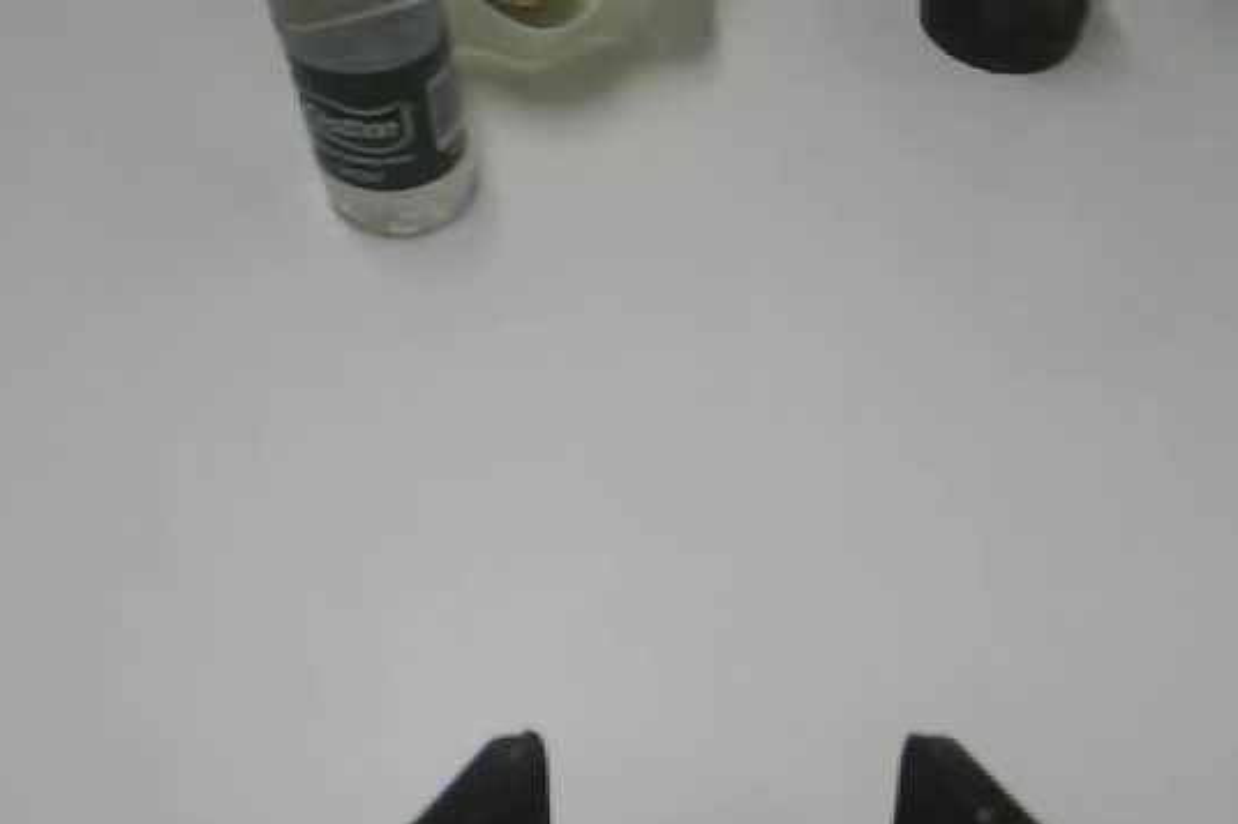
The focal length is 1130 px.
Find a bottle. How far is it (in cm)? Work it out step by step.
Pixel: (368, 58)
Endpoints: (309, 127), (455, 82)
Span in the image = √((455 - 309)² + (127 - 82)²) = 153 px
Physical span ≈ 5.5 cm
Distance = focal length · physical span / span in the image = 1130 · 5.5 / 153 = 40.6 cm
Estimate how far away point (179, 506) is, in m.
0.393
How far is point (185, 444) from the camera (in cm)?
40.7
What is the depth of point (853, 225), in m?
0.505
